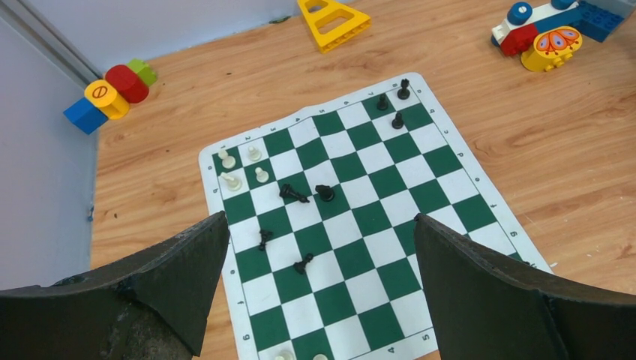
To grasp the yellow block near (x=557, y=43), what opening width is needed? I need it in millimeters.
48 millimeters.
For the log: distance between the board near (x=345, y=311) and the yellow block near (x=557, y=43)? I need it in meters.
0.432 meters.
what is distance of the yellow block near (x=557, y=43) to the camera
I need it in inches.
16.4 inches.
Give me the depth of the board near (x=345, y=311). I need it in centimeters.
34.1 centimeters.
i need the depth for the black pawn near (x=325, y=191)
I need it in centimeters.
38.8 centimeters.
